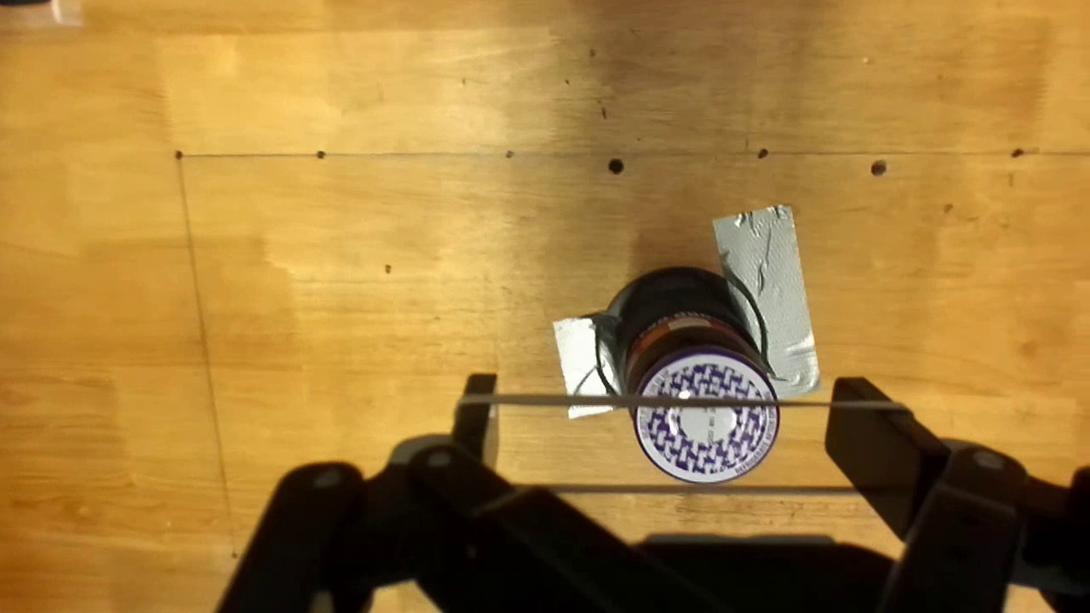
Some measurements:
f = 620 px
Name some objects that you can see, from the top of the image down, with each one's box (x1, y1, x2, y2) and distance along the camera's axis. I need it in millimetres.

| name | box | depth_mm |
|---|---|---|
| silver duct tape strip | [713, 205, 820, 398] | 406 |
| silver duct tape strip | [554, 318, 620, 419] | 430 |
| silver duct tape strip | [458, 394, 908, 413] | 418 |

